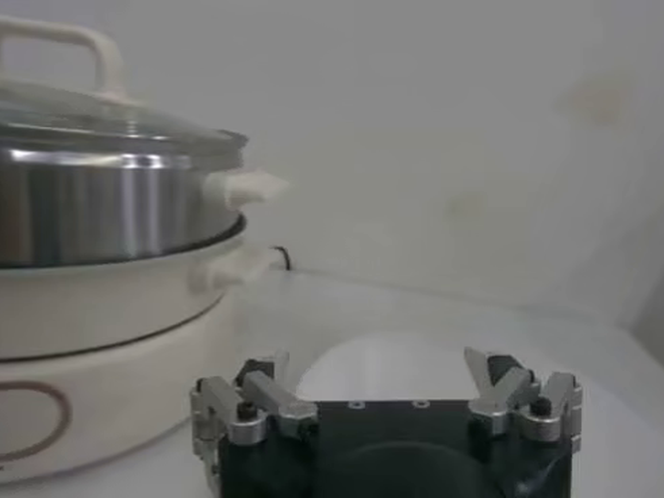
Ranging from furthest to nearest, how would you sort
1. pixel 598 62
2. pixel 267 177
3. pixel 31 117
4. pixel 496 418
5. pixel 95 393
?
pixel 598 62 > pixel 267 177 > pixel 95 393 > pixel 31 117 > pixel 496 418

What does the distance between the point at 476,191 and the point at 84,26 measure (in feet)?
2.129

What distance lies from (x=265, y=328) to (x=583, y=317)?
1.605 ft

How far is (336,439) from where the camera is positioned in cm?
14.5

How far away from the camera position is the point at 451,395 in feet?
1.385

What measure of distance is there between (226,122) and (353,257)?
287 mm

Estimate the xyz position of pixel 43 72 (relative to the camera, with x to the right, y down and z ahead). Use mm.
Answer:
(-459, -281, 738)

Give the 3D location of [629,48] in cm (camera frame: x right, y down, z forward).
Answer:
(39.5, -26.6, 56.8)

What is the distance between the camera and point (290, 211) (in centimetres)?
71.2

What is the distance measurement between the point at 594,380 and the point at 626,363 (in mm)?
96

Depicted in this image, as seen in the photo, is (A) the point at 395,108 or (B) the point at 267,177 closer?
(B) the point at 267,177

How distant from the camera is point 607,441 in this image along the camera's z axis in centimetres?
36.4

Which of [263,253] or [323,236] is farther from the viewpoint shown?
[323,236]

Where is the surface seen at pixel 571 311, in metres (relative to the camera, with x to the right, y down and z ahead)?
(0.374, 0.098, 0.669)

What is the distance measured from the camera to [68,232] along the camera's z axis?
0.814ft

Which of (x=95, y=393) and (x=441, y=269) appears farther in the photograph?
(x=441, y=269)

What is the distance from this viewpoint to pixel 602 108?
0.591 meters

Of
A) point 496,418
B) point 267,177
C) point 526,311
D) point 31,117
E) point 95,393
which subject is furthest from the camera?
point 526,311

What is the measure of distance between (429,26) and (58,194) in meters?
0.537

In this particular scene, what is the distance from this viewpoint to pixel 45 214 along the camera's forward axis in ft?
0.790

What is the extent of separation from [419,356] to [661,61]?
508mm

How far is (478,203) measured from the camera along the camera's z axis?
25.76 inches

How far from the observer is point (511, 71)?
1.972ft
